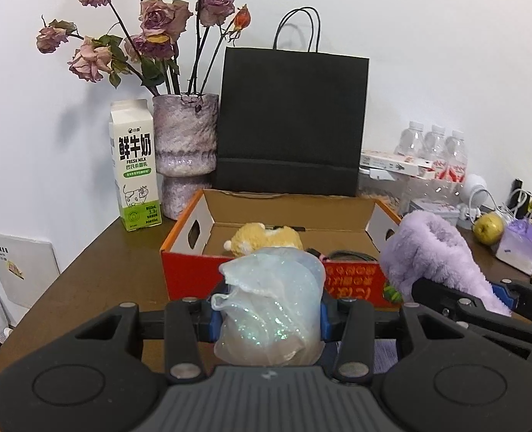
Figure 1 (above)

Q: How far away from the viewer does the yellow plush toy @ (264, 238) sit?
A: From the lens, the yellow plush toy @ (264, 238) is about 38.6 cm away.
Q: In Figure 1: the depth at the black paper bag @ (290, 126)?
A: From the lens, the black paper bag @ (290, 126) is about 48.3 cm away.
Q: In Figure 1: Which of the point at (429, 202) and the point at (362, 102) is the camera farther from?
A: From the camera's viewpoint, the farther of the point at (429, 202) and the point at (362, 102) is the point at (429, 202).
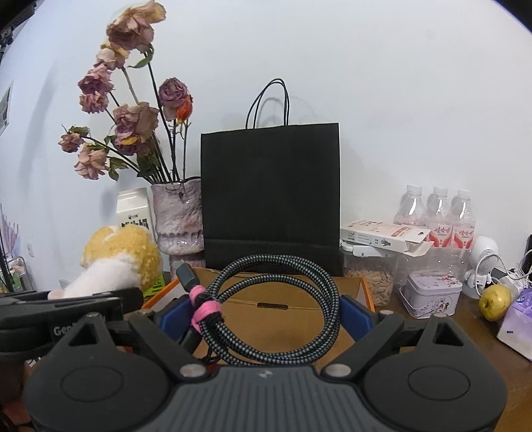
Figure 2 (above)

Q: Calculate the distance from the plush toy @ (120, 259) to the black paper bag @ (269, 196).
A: The real-world distance between the plush toy @ (120, 259) and the black paper bag @ (269, 196) is approximately 28.7 cm.
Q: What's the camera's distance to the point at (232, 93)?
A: The z-distance from the camera to the point at (232, 93) is 48.1 cm.
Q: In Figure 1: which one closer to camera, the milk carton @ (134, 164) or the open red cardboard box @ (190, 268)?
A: Of the open red cardboard box @ (190, 268) and the milk carton @ (134, 164), the one nearer the lens is the open red cardboard box.
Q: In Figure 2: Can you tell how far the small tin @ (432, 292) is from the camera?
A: Along the camera's viewing axis, the small tin @ (432, 292) is 35.8 cm out.
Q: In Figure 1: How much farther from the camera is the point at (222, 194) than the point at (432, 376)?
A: Compared with the point at (432, 376), the point at (222, 194) is farther from the lens by 46.2 cm.
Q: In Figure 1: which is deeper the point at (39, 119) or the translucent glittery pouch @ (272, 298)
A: Of the point at (39, 119) and the translucent glittery pouch @ (272, 298), the more distant from the viewpoint is the point at (39, 119).
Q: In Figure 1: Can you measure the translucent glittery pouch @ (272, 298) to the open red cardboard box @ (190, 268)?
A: The Euclidean distance from the translucent glittery pouch @ (272, 298) to the open red cardboard box @ (190, 268) measures 21.3 cm.
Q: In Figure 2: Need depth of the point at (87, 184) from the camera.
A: The picture puts the point at (87, 184) at a depth of 67.4 cm.
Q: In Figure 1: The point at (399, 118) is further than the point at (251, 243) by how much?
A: The extra depth of the point at (399, 118) over the point at (251, 243) is 18.3 cm.
